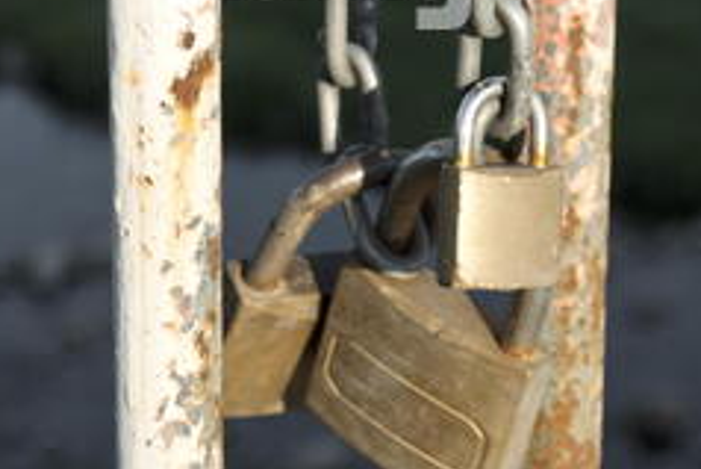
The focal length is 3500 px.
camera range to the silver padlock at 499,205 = 1.26 m
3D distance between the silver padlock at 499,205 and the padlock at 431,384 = 0.12 m
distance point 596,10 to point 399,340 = 0.15 m
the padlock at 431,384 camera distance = 1.35 m
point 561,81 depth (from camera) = 1.35 m
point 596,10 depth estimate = 1.35 m
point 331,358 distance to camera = 1.38 m
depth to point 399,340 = 1.35 m
